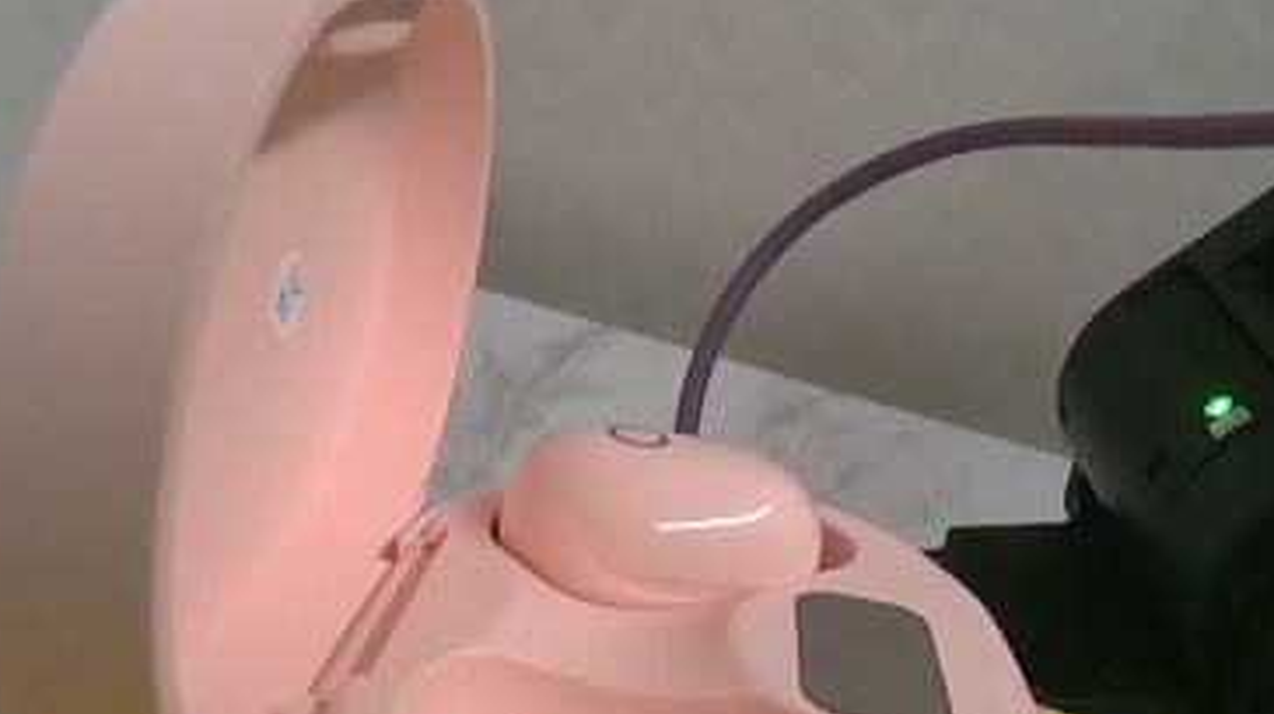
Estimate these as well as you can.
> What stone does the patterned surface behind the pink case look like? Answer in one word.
Marble
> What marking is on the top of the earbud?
A dark oval outline
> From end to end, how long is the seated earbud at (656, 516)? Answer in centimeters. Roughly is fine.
Probably 2 centimetres.
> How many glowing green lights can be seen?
There is one glowing green light.
